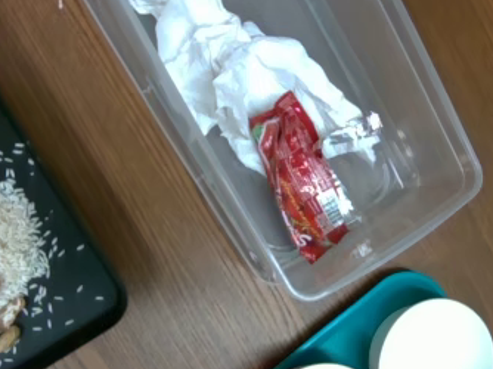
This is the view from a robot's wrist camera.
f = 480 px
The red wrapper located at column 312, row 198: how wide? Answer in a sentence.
My estimate is 5.3 cm.
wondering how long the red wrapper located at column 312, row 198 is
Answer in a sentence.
My estimate is 12.7 cm.
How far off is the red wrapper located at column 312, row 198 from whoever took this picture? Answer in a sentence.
I'd estimate 40.8 cm.
